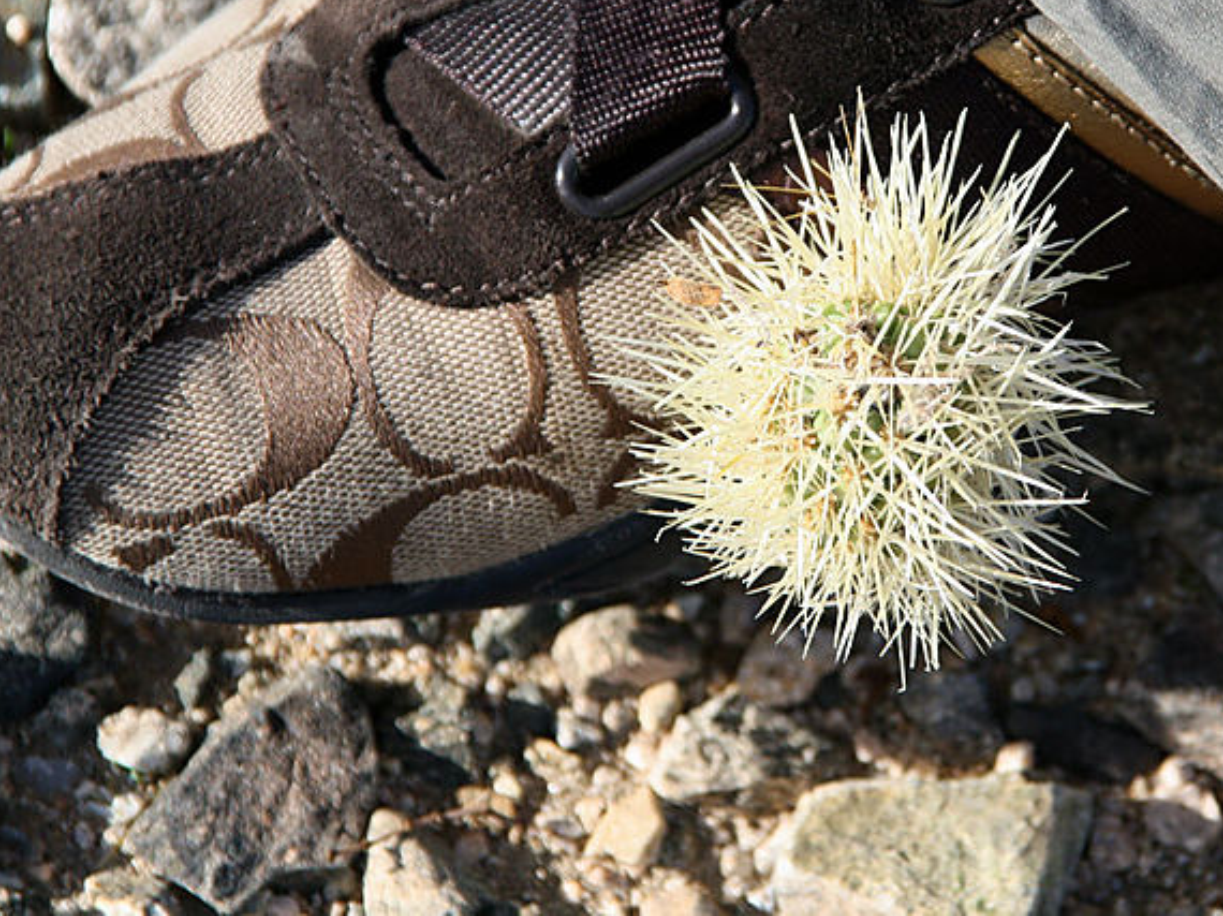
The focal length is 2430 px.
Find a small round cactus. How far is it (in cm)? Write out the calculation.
Position in the image: (876, 391)
Edge pixels: (863, 112), (906, 666)
Size in pixels = sqrt((906 - 863)**2 + (666 - 112)**2) = 556 px
Actual size ~ 8.6 cm
Depth = focal length * actual size / size in pixels = 2430 * 8.6 / 556 = 37.6 cm
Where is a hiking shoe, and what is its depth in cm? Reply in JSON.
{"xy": [466, 211], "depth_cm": 41.2}
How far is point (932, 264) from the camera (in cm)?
37.0
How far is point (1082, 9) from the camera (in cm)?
38.0
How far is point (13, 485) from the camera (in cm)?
42.6
